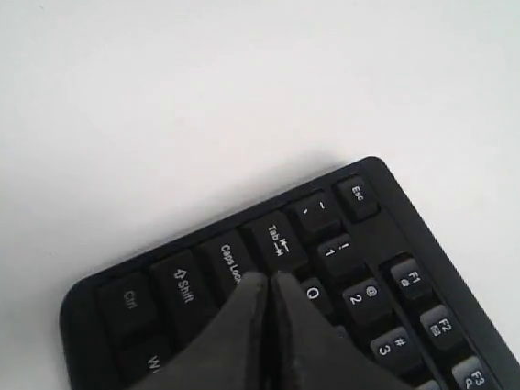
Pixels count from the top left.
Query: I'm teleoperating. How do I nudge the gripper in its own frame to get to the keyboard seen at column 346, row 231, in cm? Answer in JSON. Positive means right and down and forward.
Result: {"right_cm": 3.2, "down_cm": -0.2, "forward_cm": 5.9}
